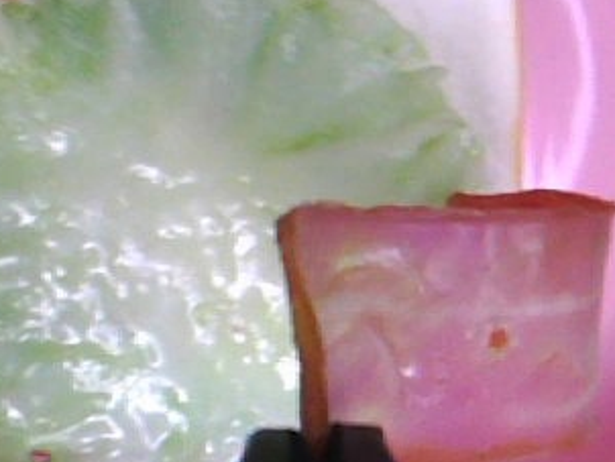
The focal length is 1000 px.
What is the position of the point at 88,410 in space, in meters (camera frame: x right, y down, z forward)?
(-0.042, 0.035, 0.194)

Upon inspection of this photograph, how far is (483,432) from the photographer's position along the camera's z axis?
0.143 m

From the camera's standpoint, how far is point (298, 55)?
184 millimetres

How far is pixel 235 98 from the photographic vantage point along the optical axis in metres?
0.183

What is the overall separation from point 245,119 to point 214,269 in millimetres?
30

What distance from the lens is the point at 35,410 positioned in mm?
191

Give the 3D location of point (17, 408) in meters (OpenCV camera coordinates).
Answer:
(-0.055, 0.033, 0.190)

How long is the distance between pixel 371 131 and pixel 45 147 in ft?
0.196

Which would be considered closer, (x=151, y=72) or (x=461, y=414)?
(x=461, y=414)

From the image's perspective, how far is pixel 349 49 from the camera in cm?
18.6

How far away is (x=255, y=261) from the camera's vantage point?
0.635ft

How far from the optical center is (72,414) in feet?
0.633

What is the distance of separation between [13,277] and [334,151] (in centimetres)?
6.3

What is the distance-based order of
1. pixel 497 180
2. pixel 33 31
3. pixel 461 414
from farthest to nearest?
1. pixel 497 180
2. pixel 33 31
3. pixel 461 414

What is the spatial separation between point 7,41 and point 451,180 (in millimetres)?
86

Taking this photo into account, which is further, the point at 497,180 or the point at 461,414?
the point at 497,180

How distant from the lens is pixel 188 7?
177 millimetres

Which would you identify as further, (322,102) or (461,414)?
(322,102)

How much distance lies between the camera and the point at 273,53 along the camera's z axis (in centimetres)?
18.3

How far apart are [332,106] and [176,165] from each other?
3.1 centimetres

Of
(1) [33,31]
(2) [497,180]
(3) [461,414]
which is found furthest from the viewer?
(2) [497,180]

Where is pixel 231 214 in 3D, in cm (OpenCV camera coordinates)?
(-1.4, -0.3, 18.9)

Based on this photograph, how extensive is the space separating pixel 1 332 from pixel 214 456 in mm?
50
